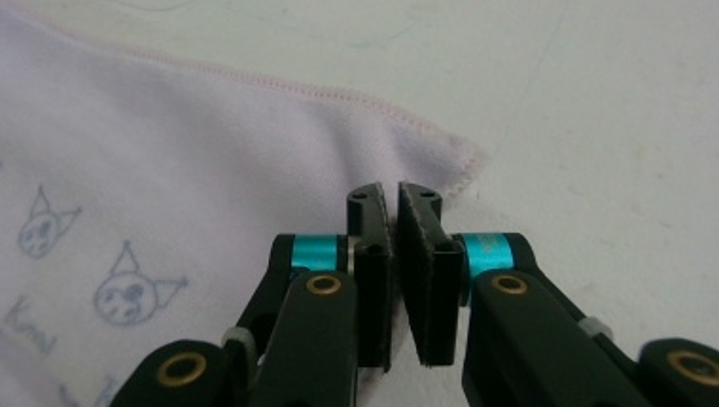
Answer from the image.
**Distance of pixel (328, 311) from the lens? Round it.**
about 0.06 metres

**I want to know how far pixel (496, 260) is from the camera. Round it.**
about 0.08 metres

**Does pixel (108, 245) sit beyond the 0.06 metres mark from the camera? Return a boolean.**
true

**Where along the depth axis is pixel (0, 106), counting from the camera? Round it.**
about 0.20 metres

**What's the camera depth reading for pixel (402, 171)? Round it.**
about 0.15 metres

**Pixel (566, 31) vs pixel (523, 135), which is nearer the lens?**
pixel (523, 135)

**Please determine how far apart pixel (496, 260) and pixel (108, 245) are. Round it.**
about 0.14 metres

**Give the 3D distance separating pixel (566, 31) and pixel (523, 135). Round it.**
about 0.08 metres

